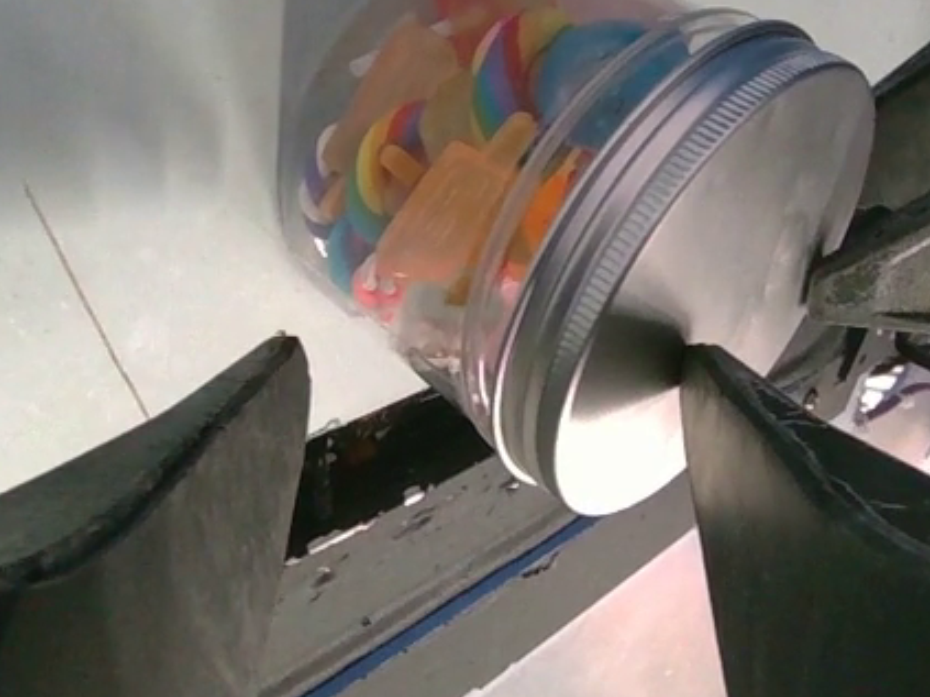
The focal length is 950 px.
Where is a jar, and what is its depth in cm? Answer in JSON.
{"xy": [574, 155], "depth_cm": 12.4}
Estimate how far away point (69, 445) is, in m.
0.159
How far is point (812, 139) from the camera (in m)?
0.144
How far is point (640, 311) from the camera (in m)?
0.127
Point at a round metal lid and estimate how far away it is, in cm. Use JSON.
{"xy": [711, 207], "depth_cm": 12.9}
